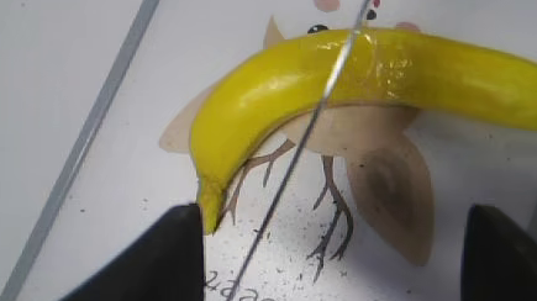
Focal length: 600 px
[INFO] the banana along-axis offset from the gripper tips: 14.8cm
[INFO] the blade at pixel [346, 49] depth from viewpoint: 26.4cm
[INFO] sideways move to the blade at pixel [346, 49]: 0.8cm to the right
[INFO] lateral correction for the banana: right
